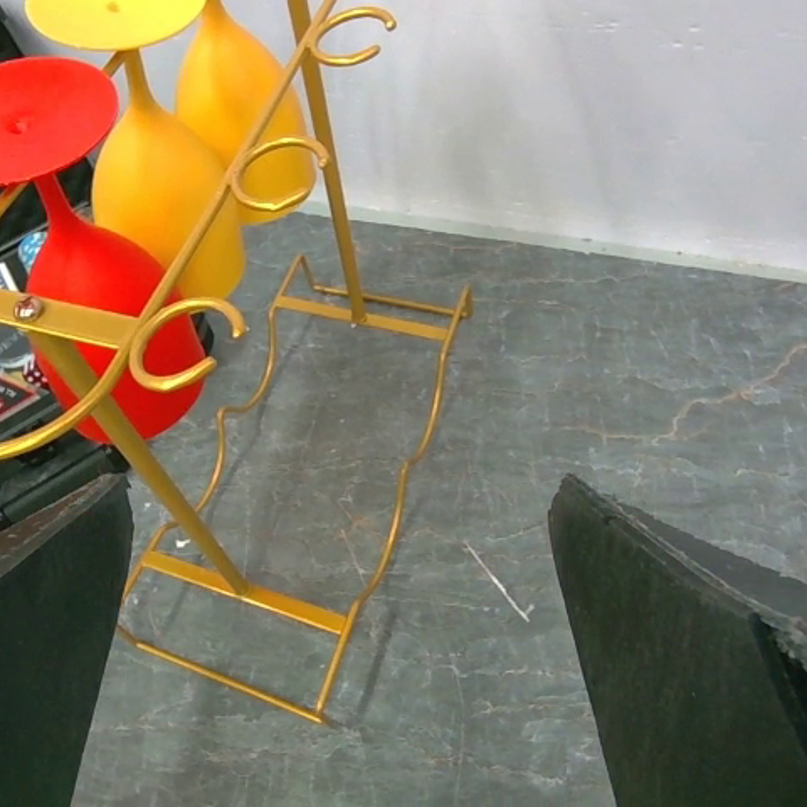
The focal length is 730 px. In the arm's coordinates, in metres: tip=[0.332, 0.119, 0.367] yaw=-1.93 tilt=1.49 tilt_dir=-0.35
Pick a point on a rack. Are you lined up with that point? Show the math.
Rack: pixel (61, 323)
Going straight down, the gripper lands at: (433, 763)
Error right in the picture ≈ -0.091 m
Error up in the picture ≈ 0.076 m
Picture right, in the arm's axes = (cos(yaw), sin(yaw)) = (cos(-1.93), sin(-1.93)) = (-0.352, -0.936)
Picture up, in the arm's axes = (-sin(yaw), cos(yaw)) = (0.936, -0.352)
Move = error right × picture right + error up × picture up = -0.091 × (-0.352, -0.936) + 0.076 × (0.936, -0.352) = (0.103, 0.058) m
Target = tip + move = (0.332, 0.119) + (0.103, 0.058) = (0.435, 0.177) m
Distance to move = √(0.103² + 0.058²) = 0.118 m
Lined up (within 0.02 m)? 0.118 ≥ 0.02, so no
